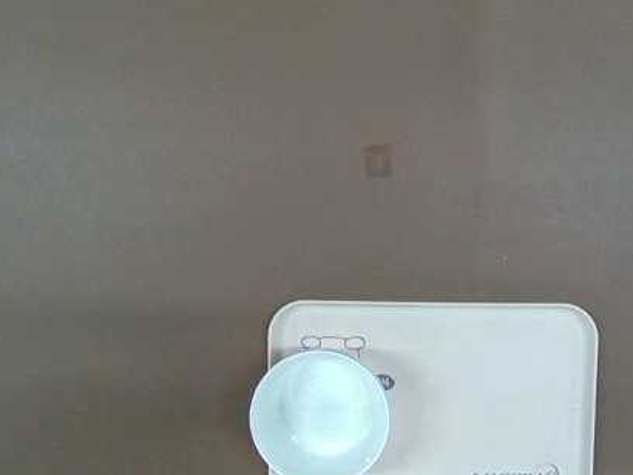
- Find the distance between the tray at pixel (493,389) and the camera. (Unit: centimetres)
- Somewhere near 54.1 centimetres.
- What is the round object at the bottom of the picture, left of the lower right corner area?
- a bowl or cup
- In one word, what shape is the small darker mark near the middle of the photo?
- Rectangular
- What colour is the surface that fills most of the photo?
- greyish brown
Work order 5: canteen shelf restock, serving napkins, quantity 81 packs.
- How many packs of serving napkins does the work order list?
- The work order lists 81 packs of serving napkins.
